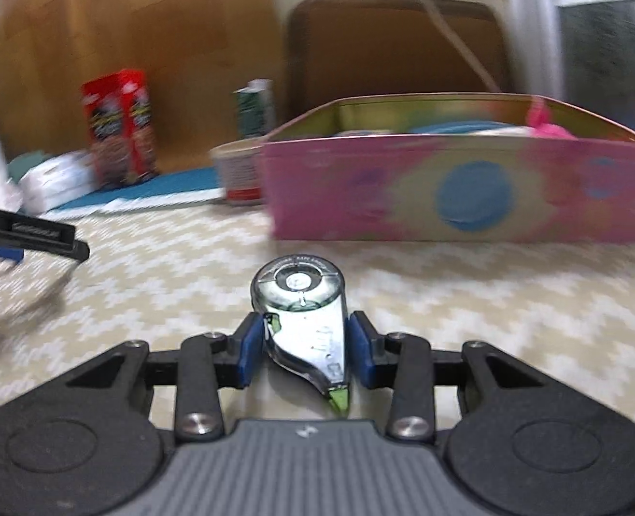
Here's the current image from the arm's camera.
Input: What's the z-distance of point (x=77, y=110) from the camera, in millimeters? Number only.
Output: 538
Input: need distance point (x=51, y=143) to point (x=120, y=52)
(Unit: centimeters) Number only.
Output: 24.9
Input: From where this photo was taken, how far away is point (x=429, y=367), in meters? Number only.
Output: 0.080
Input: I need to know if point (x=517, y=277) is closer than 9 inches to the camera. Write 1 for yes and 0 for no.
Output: 1
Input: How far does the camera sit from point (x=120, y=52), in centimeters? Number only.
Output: 49.1
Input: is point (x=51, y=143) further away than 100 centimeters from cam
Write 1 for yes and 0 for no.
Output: 0
